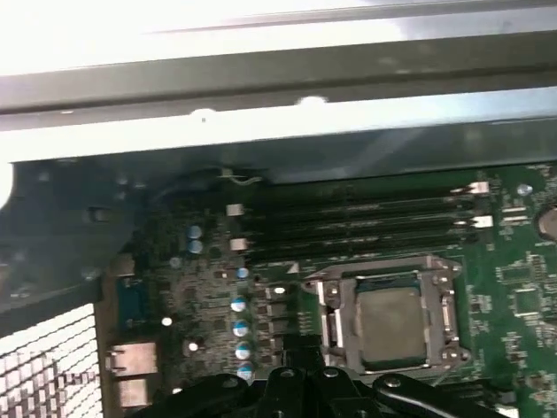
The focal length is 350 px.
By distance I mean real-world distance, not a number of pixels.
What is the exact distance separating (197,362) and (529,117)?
20.8cm

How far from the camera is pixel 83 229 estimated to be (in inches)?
5.10

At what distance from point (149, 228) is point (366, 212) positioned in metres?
0.136

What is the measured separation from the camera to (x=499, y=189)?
22.7cm

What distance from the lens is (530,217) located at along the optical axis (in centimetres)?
22.7

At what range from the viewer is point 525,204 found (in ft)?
0.745

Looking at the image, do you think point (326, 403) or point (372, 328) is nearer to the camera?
point (326, 403)

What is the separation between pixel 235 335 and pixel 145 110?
0.569 feet

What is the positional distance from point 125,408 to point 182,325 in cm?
5.2

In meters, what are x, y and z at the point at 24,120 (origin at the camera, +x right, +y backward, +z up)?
(-0.053, -0.073, 0.018)

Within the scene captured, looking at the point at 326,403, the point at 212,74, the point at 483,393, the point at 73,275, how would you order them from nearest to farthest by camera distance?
the point at 212,74 → the point at 326,403 → the point at 73,275 → the point at 483,393

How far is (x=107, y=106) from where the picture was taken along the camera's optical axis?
2.89 inches

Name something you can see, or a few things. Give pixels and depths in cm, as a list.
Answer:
- chip (390, 322): 21.3 cm

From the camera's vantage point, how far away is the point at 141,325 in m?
0.208

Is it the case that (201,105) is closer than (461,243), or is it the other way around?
(201,105)

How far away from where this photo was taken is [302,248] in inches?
8.68

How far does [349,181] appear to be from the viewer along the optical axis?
0.214 m

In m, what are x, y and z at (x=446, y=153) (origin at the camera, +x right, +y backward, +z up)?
(0.087, -0.181, 0.029)
